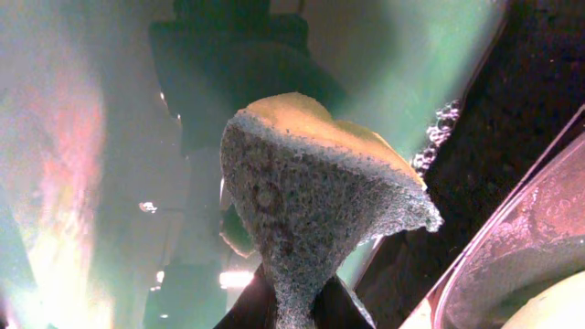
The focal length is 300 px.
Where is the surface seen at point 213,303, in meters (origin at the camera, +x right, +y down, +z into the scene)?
(-0.046, 0.080, 0.170)

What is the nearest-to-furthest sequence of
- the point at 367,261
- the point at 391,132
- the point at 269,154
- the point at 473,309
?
the point at 269,154, the point at 391,132, the point at 367,261, the point at 473,309

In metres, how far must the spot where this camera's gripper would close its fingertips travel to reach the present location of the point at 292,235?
0.029

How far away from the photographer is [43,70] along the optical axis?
0.287 feet

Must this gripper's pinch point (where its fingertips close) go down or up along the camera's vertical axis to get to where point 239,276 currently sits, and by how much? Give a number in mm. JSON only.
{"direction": "down", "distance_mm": 27}

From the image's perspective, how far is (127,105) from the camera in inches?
3.84

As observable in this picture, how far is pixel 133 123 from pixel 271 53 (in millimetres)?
53

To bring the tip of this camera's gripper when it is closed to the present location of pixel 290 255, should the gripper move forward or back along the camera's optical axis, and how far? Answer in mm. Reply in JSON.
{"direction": "back", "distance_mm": 23}

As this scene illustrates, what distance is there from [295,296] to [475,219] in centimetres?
7.3

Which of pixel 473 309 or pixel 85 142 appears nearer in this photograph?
pixel 85 142

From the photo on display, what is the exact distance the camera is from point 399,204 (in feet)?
0.258

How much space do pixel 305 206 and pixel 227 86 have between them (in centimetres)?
5.3

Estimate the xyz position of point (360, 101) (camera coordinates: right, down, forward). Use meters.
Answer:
(0.025, -0.024, 0.111)

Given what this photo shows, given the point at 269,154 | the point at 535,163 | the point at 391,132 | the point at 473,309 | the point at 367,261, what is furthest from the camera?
the point at 473,309

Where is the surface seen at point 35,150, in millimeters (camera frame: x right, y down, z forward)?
(-89, -5, 101)

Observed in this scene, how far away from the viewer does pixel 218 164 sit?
0.384 ft

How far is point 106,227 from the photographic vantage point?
0.125 m

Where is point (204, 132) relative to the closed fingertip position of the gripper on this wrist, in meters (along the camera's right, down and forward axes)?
(-0.032, -0.046, 0.013)

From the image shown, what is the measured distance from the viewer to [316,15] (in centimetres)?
9.1

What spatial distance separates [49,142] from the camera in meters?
0.100

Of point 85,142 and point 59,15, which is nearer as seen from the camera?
point 59,15

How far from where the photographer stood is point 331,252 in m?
0.074

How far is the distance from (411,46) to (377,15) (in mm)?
17

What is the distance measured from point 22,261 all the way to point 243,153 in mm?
128

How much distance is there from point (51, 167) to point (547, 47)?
166mm

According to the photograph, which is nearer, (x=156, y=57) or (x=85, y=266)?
(x=156, y=57)

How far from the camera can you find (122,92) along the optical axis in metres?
0.095
